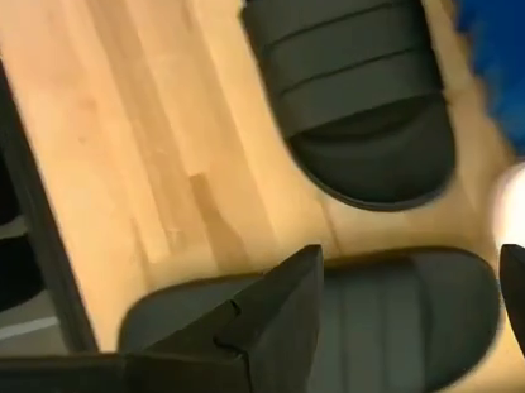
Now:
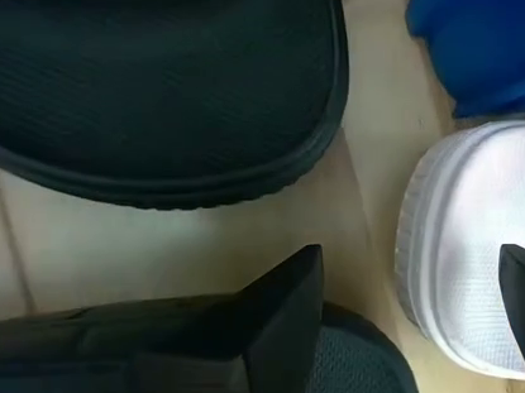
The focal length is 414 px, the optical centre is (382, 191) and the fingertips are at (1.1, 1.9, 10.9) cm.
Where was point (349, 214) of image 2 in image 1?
[462, 207]
